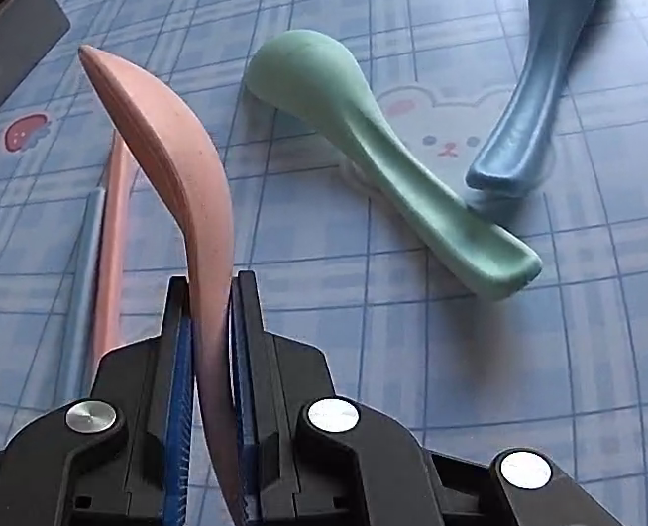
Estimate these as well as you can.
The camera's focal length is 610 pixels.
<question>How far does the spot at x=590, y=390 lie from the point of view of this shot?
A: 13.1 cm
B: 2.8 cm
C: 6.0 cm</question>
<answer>A</answer>
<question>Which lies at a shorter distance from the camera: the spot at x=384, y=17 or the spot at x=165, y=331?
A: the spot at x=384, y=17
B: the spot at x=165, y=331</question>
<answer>B</answer>
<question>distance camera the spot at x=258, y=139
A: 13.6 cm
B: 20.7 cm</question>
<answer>B</answer>
